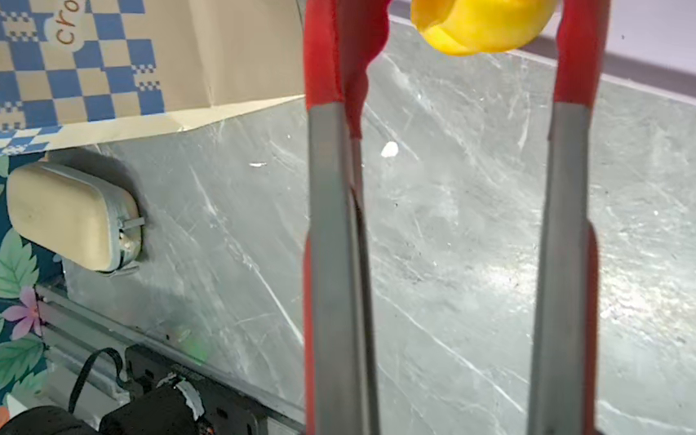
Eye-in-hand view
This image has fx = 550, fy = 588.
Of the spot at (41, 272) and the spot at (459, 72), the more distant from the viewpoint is the spot at (41, 272).
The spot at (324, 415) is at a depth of 8.2 centimeters.
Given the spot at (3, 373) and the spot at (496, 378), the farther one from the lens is the spot at (3, 373).
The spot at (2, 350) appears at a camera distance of 74.6 centimeters.
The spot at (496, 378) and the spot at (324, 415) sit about 25.2 centimeters from each other.
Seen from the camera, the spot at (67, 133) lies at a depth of 28.1 centimeters.
